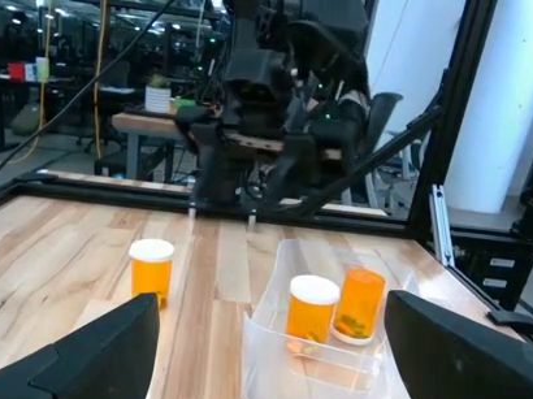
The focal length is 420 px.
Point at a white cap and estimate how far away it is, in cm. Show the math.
Position in the image: (315, 290)
Opposite edges: (290, 283), (338, 295)
Apparent span = √((338 - 290)² + (295 - 283)²) = 49 px
Real span ≈ 4.5 cm
Depth = focal length × real span / apparent span = 420 × 4.5 / 49 = 38.6 cm
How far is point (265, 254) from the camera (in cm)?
64.7
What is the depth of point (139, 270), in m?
0.44
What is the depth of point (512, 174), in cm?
363.9
